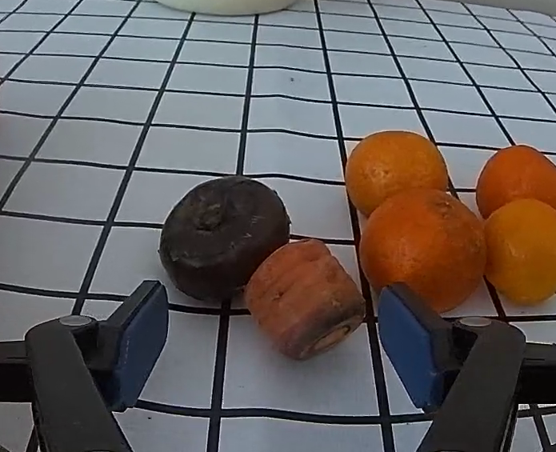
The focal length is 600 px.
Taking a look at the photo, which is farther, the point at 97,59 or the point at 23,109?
the point at 97,59

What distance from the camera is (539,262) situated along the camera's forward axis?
0.186 metres

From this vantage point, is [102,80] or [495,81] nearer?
[102,80]

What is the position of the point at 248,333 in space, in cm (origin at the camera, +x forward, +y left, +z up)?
(18.3, 0.9, -3.3)

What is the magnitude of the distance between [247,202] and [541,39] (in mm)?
379

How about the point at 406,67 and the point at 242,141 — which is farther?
the point at 406,67

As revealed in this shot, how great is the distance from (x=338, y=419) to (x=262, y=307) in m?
0.038

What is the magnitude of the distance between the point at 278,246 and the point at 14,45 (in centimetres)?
27.0

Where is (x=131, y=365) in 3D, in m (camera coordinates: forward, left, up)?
(0.099, 0.025, -0.024)

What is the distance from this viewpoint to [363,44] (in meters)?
0.397

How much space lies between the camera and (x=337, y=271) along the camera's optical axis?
0.165 metres

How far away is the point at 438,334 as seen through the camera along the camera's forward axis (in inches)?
3.89

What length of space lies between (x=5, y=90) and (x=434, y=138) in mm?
233

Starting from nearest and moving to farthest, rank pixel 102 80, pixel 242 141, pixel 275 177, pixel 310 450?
1. pixel 310 450
2. pixel 275 177
3. pixel 242 141
4. pixel 102 80

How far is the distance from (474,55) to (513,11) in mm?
158

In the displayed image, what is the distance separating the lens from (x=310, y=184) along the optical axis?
25.3 cm

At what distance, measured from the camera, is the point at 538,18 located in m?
0.500

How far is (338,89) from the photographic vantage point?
1.098 feet

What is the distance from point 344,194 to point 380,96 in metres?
0.106

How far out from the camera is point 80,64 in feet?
1.100

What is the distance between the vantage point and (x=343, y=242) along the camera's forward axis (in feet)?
0.735

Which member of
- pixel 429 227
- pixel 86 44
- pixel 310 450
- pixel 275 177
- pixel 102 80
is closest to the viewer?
pixel 310 450

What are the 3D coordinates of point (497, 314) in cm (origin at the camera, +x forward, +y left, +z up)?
(19.6, -7.5, -3.2)
